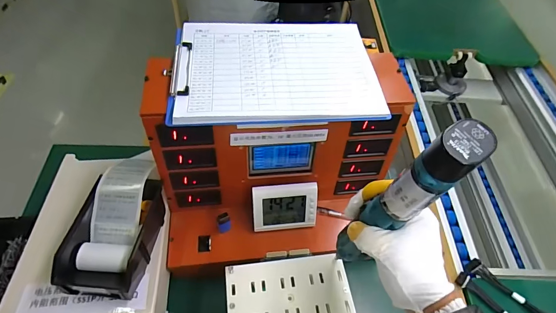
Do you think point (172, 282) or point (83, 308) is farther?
point (172, 282)

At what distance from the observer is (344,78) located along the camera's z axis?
0.50 m

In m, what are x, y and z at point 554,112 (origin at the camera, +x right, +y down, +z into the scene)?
(0.810, -0.128, 0.959)

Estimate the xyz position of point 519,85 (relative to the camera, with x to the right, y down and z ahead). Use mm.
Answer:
(775, -228, 1053)

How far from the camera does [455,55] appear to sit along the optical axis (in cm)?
106.6

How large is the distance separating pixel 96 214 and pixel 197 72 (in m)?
0.27

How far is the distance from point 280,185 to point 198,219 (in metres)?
0.17

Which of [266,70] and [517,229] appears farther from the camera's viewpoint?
[517,229]

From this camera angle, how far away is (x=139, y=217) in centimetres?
52.2

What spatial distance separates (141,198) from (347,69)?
1.259 feet

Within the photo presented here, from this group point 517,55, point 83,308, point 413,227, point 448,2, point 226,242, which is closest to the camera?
point 413,227

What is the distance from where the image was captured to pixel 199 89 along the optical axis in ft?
1.54

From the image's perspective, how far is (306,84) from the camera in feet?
1.61

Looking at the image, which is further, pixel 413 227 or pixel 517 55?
pixel 517 55

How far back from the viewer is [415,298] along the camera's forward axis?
301 millimetres

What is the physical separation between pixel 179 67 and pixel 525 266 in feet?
4.01

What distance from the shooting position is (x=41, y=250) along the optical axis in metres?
0.52

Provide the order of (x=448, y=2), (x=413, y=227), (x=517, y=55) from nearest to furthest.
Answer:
(x=413, y=227) < (x=517, y=55) < (x=448, y=2)

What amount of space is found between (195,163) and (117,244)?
0.17 meters

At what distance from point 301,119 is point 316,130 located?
43 millimetres

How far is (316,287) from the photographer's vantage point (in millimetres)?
472

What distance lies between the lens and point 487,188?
1.23 meters

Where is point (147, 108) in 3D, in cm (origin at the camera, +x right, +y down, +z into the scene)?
(-18.2, -6.6, 45.7)
